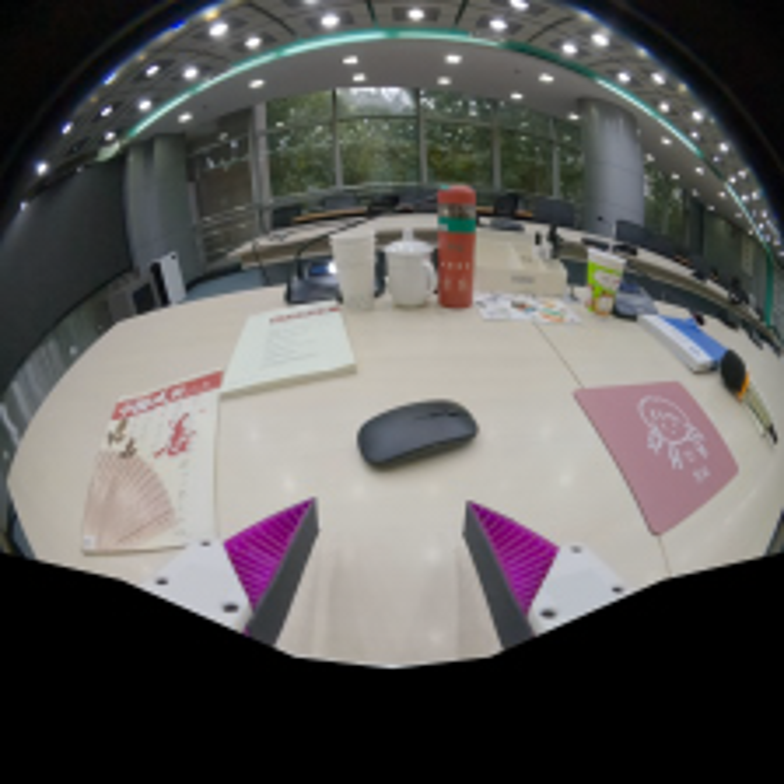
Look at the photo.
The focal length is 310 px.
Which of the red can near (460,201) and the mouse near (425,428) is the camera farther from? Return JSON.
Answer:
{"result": "red can"}
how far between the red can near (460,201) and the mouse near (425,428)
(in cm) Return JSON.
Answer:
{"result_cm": 38.2}
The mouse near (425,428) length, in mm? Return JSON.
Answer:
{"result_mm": 104}
